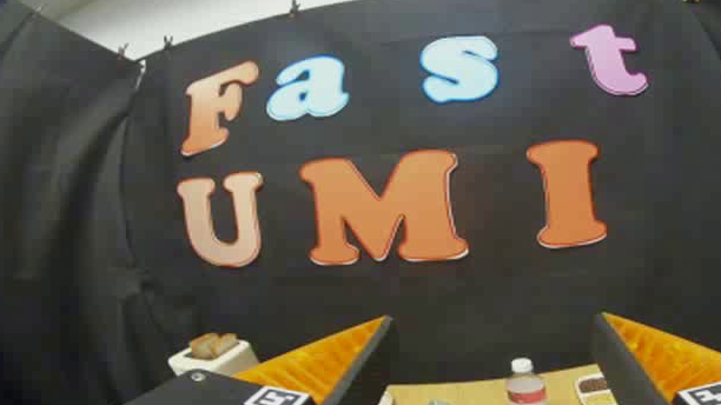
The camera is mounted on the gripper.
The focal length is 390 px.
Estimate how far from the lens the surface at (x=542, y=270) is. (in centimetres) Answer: 75.1 centimetres
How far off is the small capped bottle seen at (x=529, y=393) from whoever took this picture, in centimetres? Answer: 47.1 centimetres
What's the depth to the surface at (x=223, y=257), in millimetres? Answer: 949 millimetres
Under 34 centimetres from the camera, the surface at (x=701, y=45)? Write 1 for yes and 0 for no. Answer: 0
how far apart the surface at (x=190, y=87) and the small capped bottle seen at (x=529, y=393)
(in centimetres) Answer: 115.0 centimetres
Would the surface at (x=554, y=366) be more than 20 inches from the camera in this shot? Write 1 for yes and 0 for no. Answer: 1
